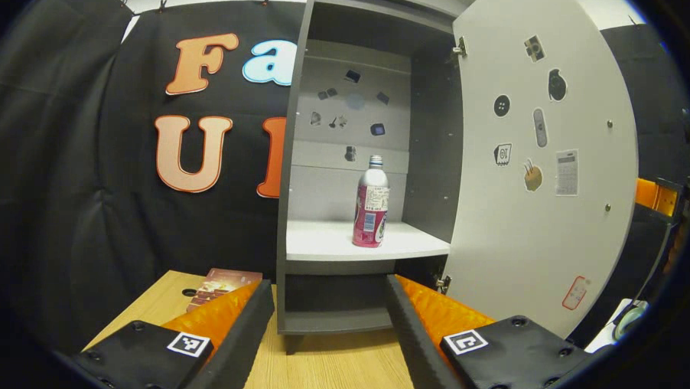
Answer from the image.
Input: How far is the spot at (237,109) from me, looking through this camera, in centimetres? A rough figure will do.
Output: 75 centimetres
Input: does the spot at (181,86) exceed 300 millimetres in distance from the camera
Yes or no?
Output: Yes
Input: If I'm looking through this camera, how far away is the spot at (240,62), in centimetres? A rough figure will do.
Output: 73 centimetres
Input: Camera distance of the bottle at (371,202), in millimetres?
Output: 474 millimetres
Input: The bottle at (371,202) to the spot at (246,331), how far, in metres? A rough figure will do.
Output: 0.40 metres
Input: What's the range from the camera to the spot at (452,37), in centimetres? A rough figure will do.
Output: 44 centimetres
